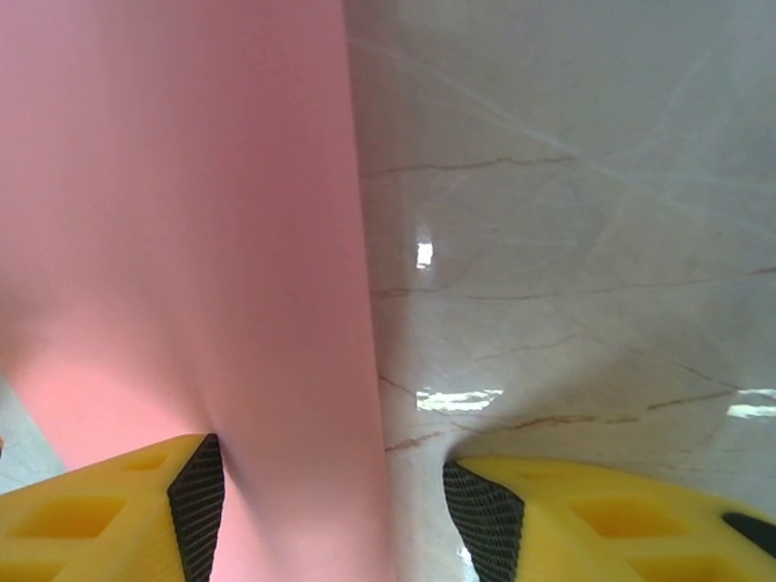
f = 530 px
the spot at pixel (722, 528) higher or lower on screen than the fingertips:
Lower.
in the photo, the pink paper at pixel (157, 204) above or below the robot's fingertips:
Above.
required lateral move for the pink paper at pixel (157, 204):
Left.
